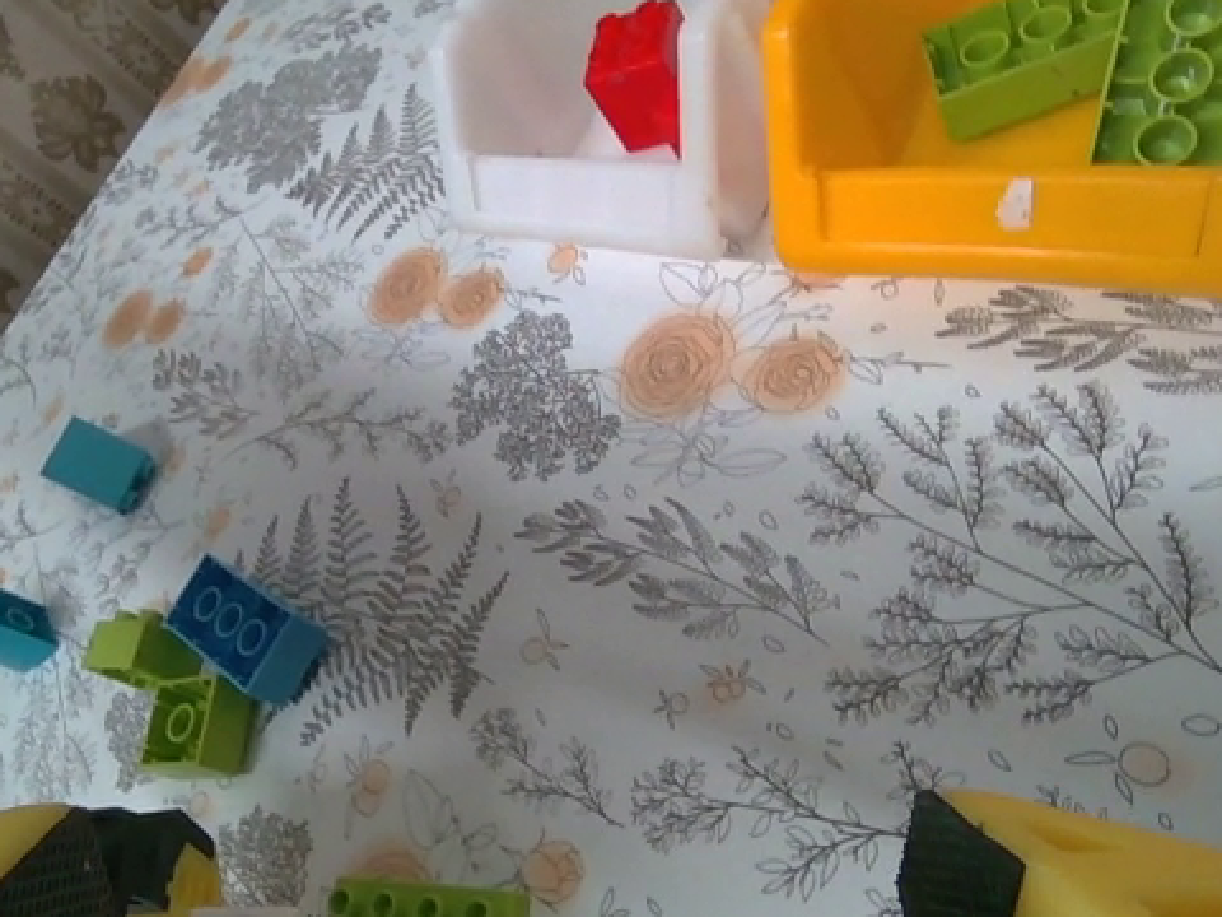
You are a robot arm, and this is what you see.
How wide does the blue brick at (243,630) measure? No need to be exact. Say it as you would aloud.
three centimetres

How far away does the blue brick at (243,630) sit from the point where this was shot? No need to be exact. Say it as you would aloud.
thirty-five centimetres

Find the real distance, not the image one, between the red lego at (627,70) and the blue brick at (243,630). No need to be exact. Say it as you would aloud.
twenty-four centimetres

